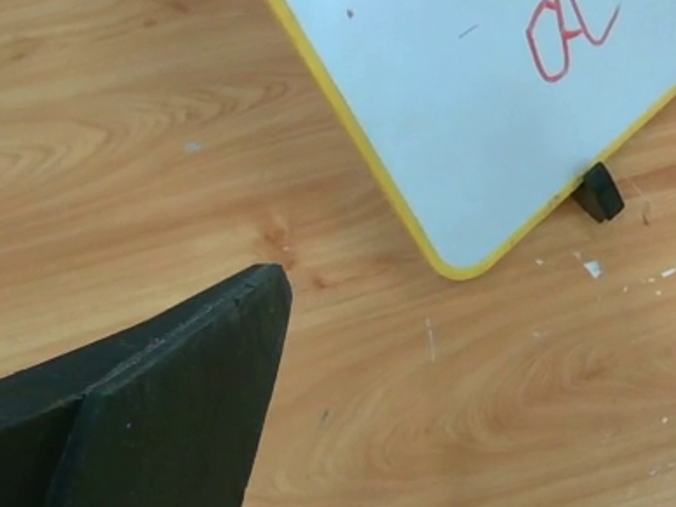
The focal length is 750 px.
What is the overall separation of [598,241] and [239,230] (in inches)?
7.58

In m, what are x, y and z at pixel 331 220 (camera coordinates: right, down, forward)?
(-0.002, -0.018, 0.417)

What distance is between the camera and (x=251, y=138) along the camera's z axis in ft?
1.451

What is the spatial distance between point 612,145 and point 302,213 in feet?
0.560

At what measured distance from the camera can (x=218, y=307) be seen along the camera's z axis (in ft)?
0.411

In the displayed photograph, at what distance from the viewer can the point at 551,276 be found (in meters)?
0.387

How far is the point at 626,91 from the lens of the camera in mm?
371

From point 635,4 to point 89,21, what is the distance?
0.325 meters

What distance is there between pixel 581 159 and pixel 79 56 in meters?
0.302

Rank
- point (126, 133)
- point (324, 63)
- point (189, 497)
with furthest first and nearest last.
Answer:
point (126, 133), point (324, 63), point (189, 497)

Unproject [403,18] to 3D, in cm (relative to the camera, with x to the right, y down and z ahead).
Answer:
(2.7, -9.6, 30.4)

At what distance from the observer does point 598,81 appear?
0.359 metres

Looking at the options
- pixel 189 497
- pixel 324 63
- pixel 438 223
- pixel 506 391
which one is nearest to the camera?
pixel 189 497

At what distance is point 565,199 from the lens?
1.228ft

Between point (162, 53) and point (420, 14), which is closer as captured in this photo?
point (420, 14)

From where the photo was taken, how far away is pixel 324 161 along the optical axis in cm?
43.1

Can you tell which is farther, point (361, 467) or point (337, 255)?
point (337, 255)

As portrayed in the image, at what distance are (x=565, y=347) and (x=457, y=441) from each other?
0.234ft

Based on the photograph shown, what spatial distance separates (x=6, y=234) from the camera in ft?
1.440

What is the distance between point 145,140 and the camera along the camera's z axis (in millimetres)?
450

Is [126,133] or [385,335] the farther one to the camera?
[126,133]

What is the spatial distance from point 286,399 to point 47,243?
154 mm

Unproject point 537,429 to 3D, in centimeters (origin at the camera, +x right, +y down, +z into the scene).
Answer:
(9.7, 8.6, 36.0)
